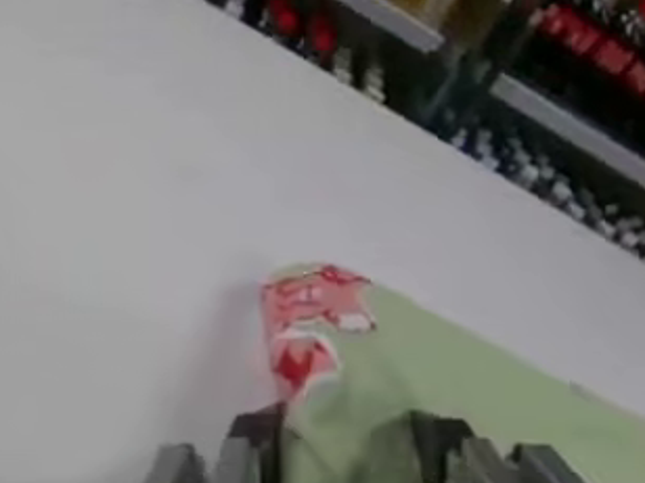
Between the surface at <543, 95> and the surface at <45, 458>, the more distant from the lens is the surface at <543, 95>.
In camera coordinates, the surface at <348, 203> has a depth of 38.8 centimeters.
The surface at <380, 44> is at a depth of 143.6 centimeters.
